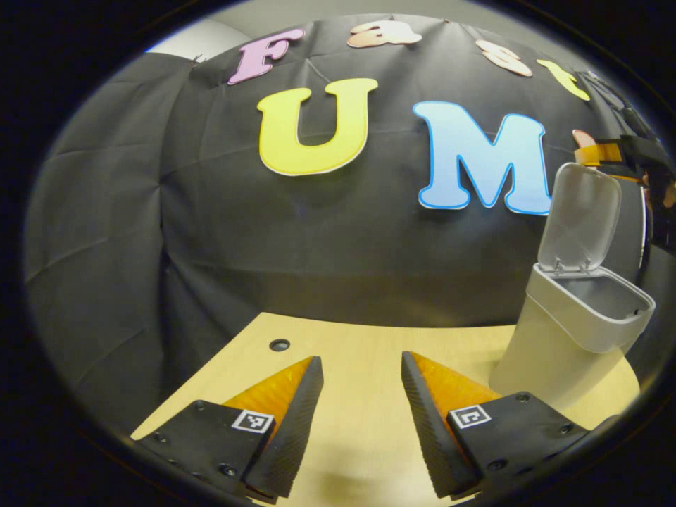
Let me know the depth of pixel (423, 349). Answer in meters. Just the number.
0.491

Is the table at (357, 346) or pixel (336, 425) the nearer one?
pixel (336, 425)

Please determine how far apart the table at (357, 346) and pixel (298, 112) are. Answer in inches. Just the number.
28.9

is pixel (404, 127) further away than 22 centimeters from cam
yes

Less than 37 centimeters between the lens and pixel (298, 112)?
no

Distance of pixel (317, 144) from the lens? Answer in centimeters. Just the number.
51.7

